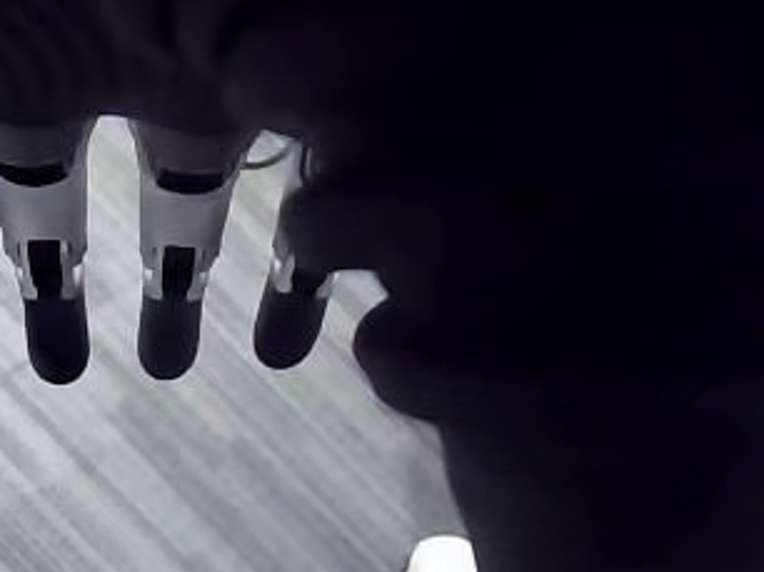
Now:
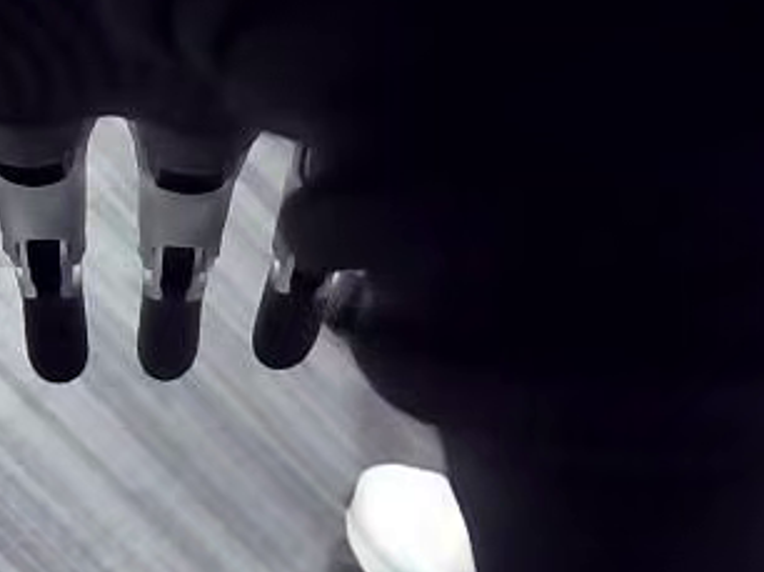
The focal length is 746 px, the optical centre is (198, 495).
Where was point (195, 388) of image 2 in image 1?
[243, 451]
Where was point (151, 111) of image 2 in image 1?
on the gripper
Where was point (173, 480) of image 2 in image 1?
[224, 543]
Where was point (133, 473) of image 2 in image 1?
[185, 535]
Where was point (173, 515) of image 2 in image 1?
out of view
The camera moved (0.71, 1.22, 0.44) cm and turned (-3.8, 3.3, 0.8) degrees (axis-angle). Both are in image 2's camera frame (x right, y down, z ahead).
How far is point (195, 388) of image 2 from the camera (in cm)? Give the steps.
In image 1: (243, 451)
Lens distortion: small
Corrected for the turn = (243, 451) rotated by (3.8, -3.3, -0.8) degrees = (199, 401)
Disparity in y = 401 - 388 = 13 px
Pixels from centre = 401 - 495 = -94 px
Depth = (focal length · move down - pixels from centre · move ahead) / disparity = (746 · 1.22 - (-94) · 0.44) / 13 = (910.12 - (-41.36)) / 13 = 951.48 / 13 = 73.2 cm
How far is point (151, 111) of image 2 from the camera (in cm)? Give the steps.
In image 1: it moves with the camera, so can't triangulate
Depth by eye ≈ 8.1 cm
